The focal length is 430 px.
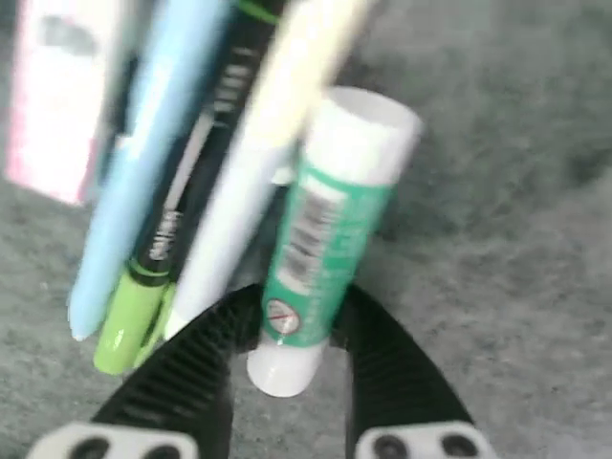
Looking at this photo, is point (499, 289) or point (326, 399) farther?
point (326, 399)

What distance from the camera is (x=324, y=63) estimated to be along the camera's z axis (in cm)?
8.0

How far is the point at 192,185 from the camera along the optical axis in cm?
10.2

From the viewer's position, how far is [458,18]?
0.271ft

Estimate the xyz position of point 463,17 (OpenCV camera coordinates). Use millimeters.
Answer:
(28, -40, 83)

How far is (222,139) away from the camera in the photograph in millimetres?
96

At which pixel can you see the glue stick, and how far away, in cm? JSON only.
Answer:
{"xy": [329, 220], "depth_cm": 8.9}

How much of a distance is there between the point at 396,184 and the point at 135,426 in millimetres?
73

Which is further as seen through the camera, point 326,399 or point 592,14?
point 326,399

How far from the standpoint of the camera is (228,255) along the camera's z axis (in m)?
0.105

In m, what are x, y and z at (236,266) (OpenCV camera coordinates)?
(-0.021, 0.010, 0.114)

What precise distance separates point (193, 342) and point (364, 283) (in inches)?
1.81

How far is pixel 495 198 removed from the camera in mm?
101

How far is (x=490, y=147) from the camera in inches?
3.74

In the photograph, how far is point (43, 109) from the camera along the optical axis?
0.274 feet

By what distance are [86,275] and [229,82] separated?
6.4 cm

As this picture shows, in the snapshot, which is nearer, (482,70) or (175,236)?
(482,70)

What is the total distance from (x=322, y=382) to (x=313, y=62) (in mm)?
100
